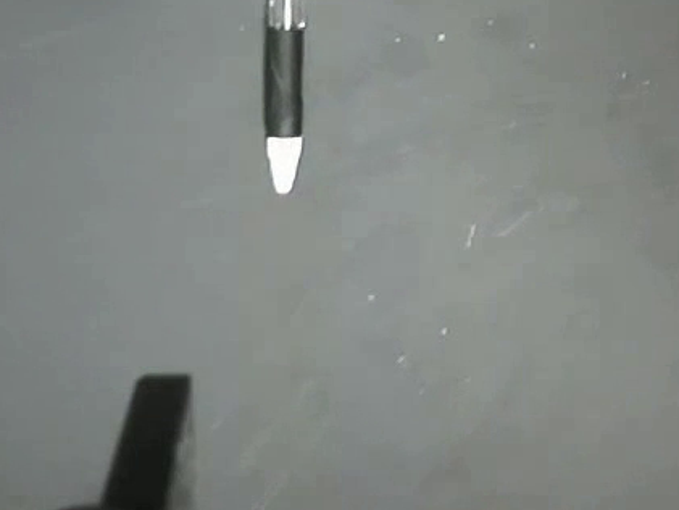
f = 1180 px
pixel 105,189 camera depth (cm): 38.5
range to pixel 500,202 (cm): 40.0
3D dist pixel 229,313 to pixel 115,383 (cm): 4.9
